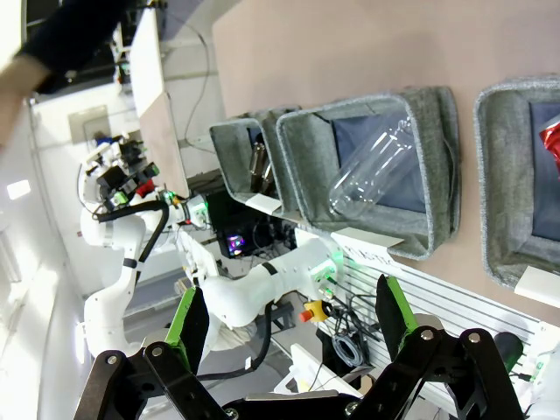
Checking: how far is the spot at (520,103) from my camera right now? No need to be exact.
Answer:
roughly 11 inches
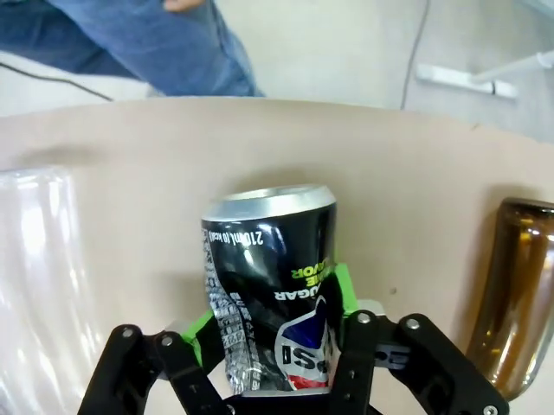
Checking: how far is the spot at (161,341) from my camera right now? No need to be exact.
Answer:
roughly 4 inches
